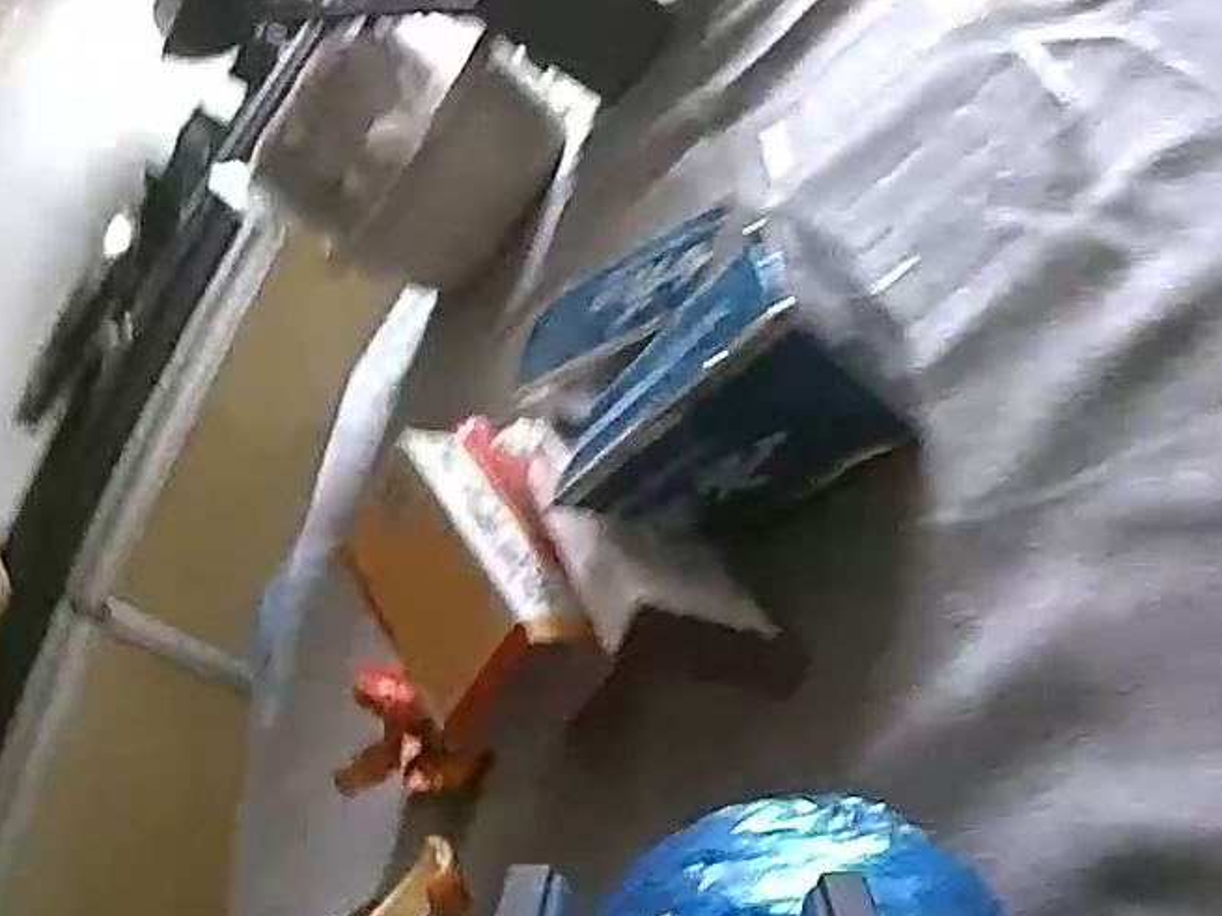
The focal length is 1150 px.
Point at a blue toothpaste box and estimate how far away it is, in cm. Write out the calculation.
Location: (771, 381)
Edges: (651, 343), (820, 487)
Size in the image = sqrt((820 - 651)^2 + (487 - 343)^2) = 222 px
Real size: about 5.1 cm
Depth = focal length * real size / size in the image = 1150 * 5.1 / 222 = 26.4 cm
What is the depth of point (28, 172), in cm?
129.1
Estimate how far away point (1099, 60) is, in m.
0.27
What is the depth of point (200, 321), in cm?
82.6
